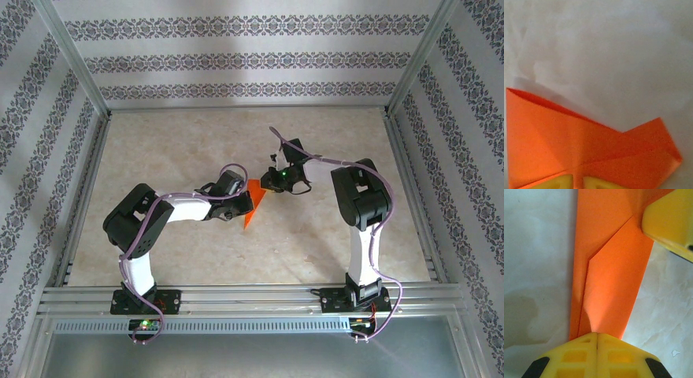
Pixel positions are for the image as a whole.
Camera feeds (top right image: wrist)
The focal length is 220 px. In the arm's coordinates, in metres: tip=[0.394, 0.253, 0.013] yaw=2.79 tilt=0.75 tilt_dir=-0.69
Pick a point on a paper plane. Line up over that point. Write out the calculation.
Paper plane: at (570, 139)
Spot straight below the gripper: (582, 185)
Gap right in the image ≈ -0.004 m
Gap up in the image ≈ 0.021 m
Image right, in the arm's axes = (cos(yaw), sin(yaw)) = (cos(2.79), sin(2.79)) = (-0.939, 0.344)
Image up, in the arm's axes = (-sin(yaw), cos(yaw)) = (-0.344, -0.939)
Move = gap right * image right + gap up * image up = -0.004 * (-0.939, 0.344) + 0.021 * (-0.344, -0.939) = (-0.003, -0.021) m
New position = tip + move = (0.394, 0.253) + (-0.003, -0.021) = (0.391, 0.232) m
Length of the move = sqrt((-0.003)^2 + (-0.021)^2) = 0.021 m
Lined up before moving (within 0.02 m)? 0.021 >= 0.02, so no
